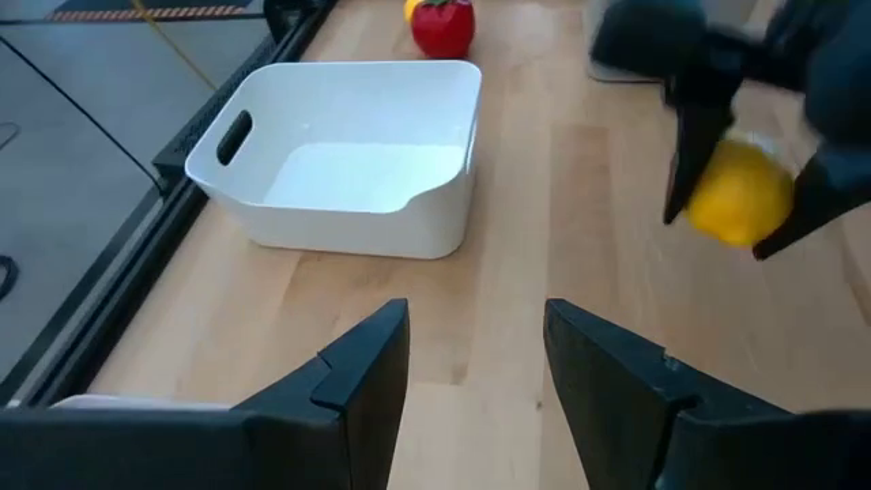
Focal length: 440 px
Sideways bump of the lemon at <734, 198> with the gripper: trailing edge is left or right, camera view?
left
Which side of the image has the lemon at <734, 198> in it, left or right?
right
